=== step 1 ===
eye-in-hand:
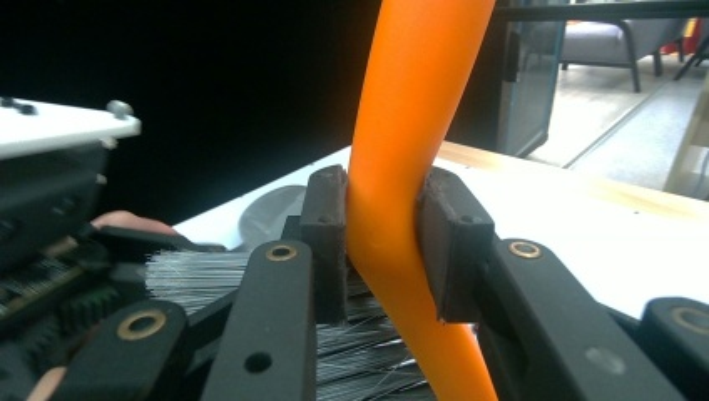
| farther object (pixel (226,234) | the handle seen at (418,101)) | pixel (226,234) |
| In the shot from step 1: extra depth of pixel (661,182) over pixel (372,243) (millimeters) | 1522 |
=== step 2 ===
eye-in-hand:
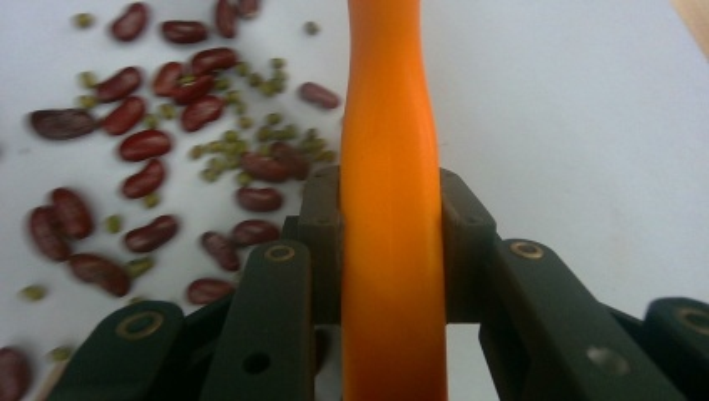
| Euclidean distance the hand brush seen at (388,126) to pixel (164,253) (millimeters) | 87 |
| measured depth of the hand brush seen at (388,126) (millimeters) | 69 |
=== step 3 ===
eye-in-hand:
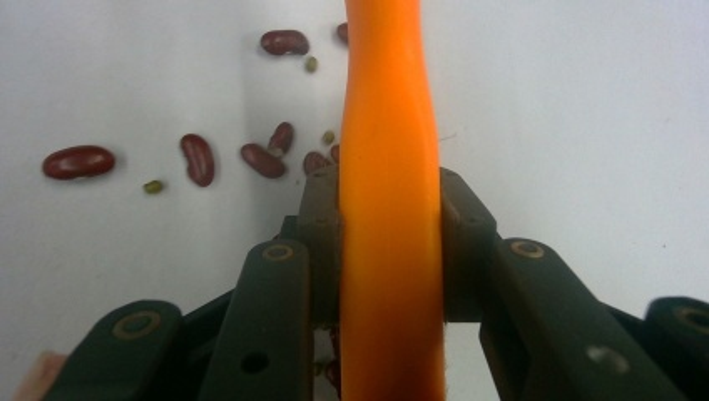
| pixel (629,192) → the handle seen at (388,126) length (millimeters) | 194 |
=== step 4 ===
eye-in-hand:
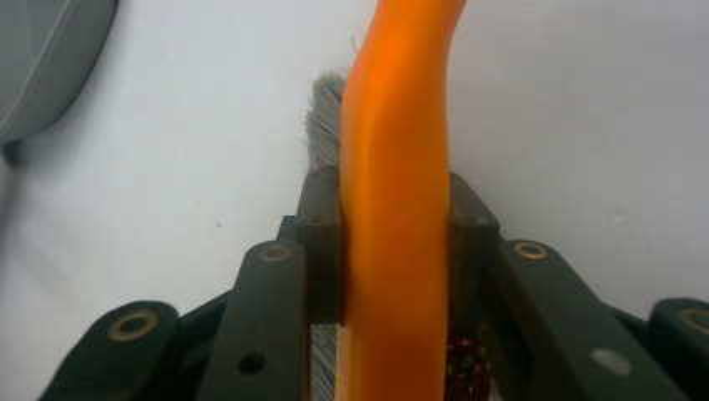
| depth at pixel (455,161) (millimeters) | 115 |
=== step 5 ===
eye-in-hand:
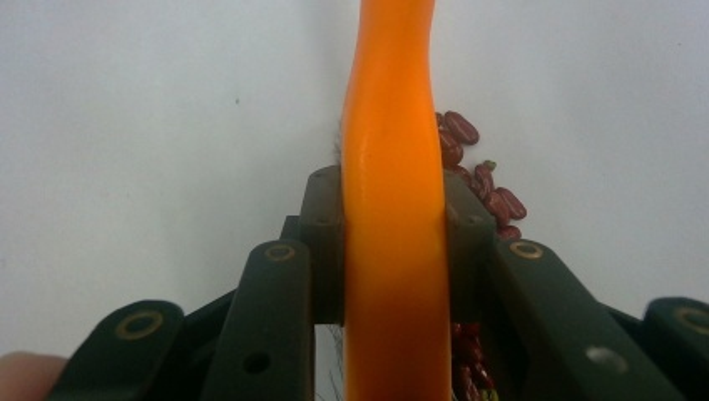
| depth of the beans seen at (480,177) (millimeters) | 142 |
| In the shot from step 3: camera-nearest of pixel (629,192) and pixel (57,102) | pixel (57,102) |
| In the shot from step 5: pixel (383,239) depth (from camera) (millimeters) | 79 |
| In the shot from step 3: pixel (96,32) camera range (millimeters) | 103 |
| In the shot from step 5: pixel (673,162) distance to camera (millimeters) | 138 |
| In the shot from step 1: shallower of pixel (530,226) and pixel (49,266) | pixel (49,266) |
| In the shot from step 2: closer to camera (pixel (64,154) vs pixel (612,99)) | pixel (64,154) |
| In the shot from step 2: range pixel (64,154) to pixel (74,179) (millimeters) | 8 |
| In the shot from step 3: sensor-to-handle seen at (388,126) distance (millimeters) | 72 |
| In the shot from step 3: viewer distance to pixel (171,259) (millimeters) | 109 |
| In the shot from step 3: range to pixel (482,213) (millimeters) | 76 |
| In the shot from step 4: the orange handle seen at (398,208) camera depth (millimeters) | 75 |
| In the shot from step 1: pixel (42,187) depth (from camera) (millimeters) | 120 |
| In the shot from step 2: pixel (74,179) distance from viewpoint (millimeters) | 111 |
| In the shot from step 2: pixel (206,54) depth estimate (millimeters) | 124 |
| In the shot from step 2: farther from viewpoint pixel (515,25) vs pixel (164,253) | pixel (515,25) |
